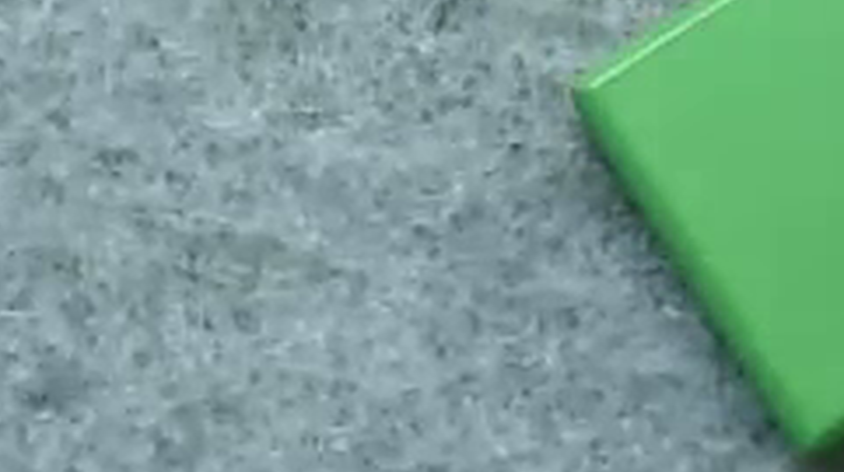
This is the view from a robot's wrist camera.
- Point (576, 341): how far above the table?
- 0.0in
